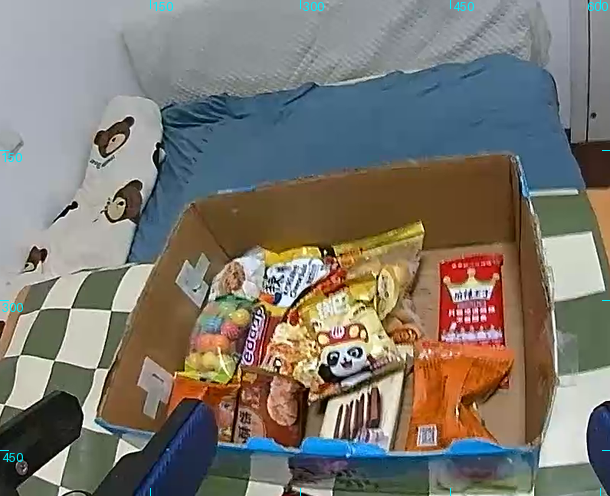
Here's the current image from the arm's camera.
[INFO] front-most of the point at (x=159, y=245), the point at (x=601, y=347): The point at (x=601, y=347).
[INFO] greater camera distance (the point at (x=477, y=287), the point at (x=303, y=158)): The point at (x=303, y=158).
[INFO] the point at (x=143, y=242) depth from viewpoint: 4.2ft.
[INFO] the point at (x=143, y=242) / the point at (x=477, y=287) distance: 3.6ft.
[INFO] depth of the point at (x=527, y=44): 4.5ft.
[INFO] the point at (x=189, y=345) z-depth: 1.5ft.
